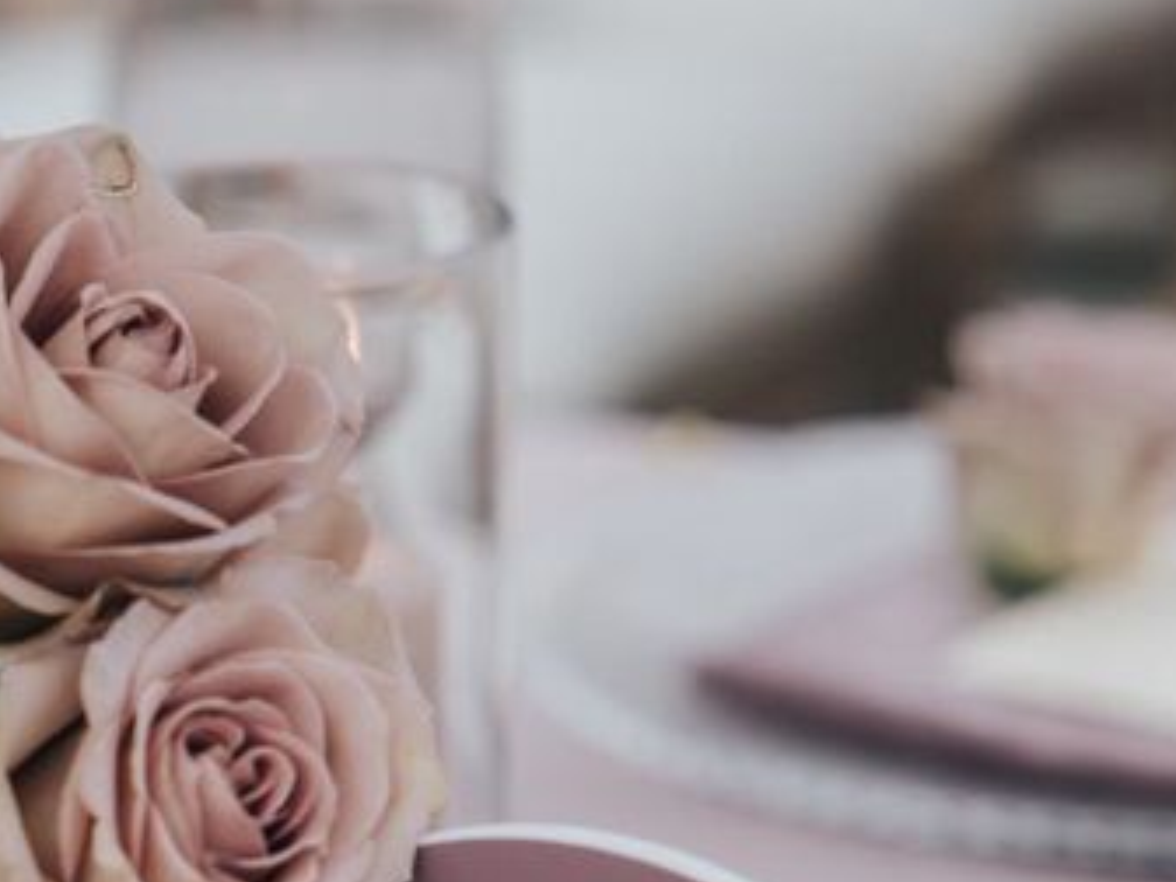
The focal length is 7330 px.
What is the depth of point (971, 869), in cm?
126.2
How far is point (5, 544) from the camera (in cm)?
81.2
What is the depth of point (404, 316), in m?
1.169
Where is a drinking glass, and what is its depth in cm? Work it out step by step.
Pixel: (418, 407)
Edge pixels: (355, 159), (502, 810)
Size in the image = sqrt((502 - 355)^2 + (810 - 159)^2) = 667 px
Physical size ≈ 10.7 cm
Depth = focal length * physical size / size in the image = 7330 * 10.7 / 667 = 117.6 cm
